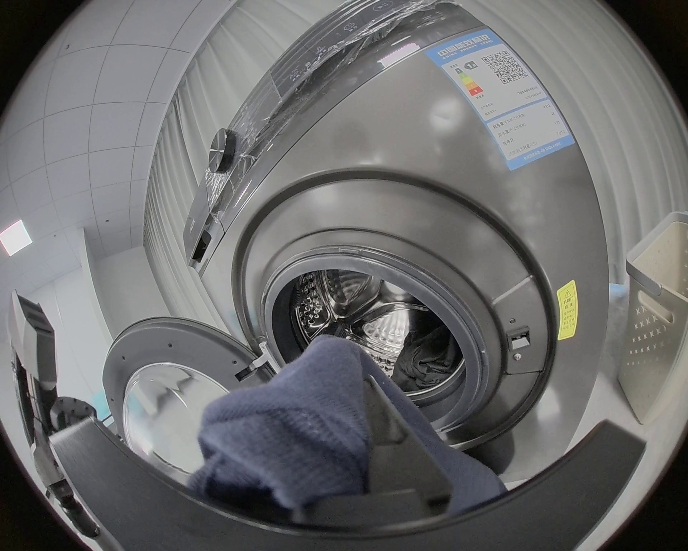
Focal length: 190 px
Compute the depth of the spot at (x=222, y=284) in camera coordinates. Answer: 333mm.
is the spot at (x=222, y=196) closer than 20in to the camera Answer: Yes.
